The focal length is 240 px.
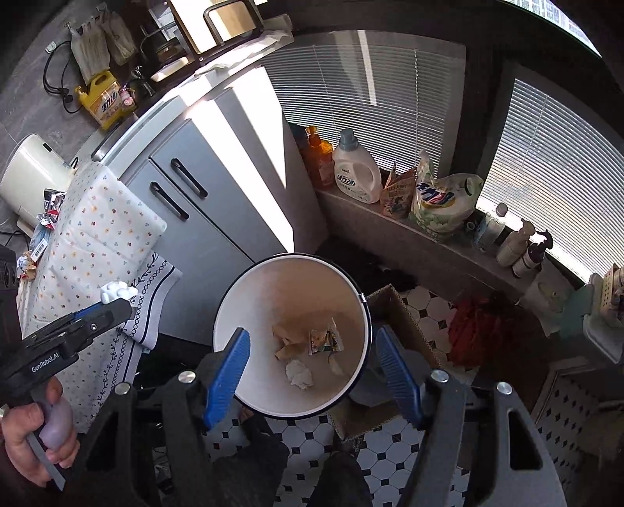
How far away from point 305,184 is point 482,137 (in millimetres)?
558

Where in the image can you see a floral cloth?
(101, 233)

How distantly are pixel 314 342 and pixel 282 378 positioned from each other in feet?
0.347

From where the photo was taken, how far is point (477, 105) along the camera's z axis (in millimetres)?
325

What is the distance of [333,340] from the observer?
1.603 ft

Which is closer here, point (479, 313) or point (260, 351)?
point (260, 351)

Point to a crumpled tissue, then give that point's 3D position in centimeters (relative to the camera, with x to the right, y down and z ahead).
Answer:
(298, 374), at (-2.9, 22.9, 48.1)

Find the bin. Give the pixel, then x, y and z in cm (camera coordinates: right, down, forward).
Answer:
(234,308), at (-12.9, 6.8, 38.1)

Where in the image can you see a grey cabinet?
[203, 218]

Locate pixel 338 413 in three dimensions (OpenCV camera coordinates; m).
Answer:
(0.067, 0.374, 0.529)

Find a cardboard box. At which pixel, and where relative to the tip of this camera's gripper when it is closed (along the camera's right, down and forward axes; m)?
(397, 311), offset (0.222, 0.078, 0.459)

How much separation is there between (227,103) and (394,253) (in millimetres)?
746

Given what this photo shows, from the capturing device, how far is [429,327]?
2.920 ft

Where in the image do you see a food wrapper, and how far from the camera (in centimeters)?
(326, 341), 49.6 centimeters

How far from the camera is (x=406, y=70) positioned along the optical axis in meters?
0.370

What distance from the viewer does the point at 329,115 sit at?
63.6cm

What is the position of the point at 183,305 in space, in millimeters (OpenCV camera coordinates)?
(-348, 102, 580)

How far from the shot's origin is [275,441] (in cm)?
78.9

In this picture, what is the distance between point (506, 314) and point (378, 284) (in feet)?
1.790

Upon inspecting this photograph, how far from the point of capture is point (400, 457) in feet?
2.269

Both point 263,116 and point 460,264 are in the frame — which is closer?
point 263,116

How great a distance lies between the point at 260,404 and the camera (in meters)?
0.299

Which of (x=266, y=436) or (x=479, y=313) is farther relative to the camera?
(x=266, y=436)
